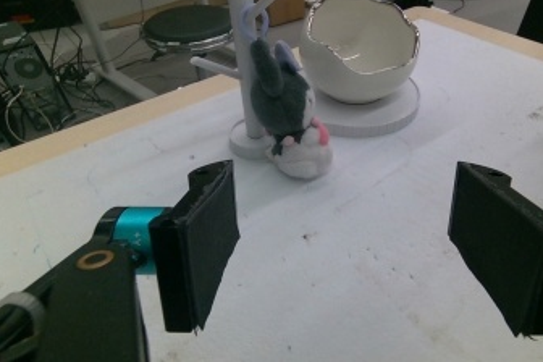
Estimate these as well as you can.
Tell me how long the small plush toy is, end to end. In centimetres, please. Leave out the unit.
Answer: 12.4
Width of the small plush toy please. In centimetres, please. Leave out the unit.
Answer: 5.2
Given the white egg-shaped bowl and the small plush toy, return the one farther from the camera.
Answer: white egg-shaped bowl
